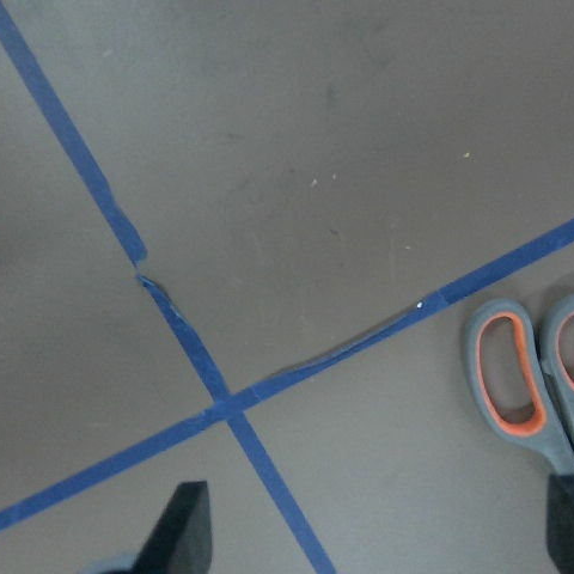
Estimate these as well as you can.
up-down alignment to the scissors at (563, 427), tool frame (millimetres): 24 down
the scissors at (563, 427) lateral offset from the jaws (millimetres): 102 to the right
